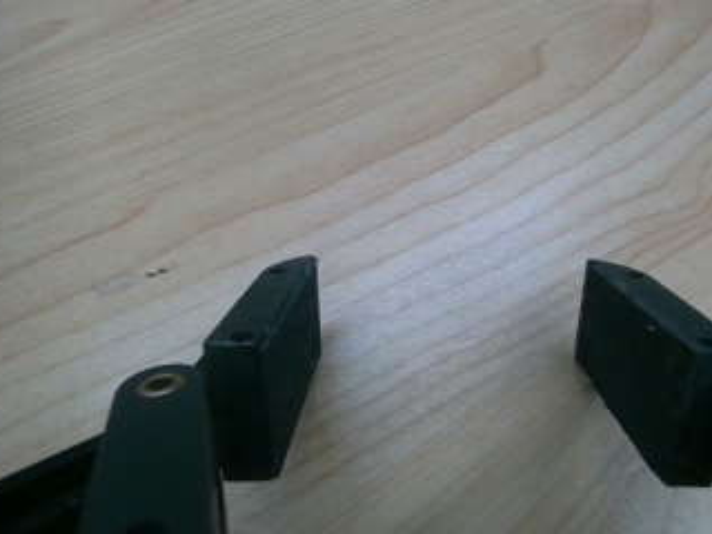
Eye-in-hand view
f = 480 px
What's the distance from my viewpoint to the surface at column 270, row 357? Answer in a sentence. -> The depth is 0.069 m.
How much more distant from the viewpoint is the surface at column 14, row 114 than the surface at column 512, row 434? Answer in a sentence. -> It's 0.057 m farther away.
What's the range from the camera to the surface at column 105, row 394? Answer in a sentence. -> Its depth is about 0.107 m.
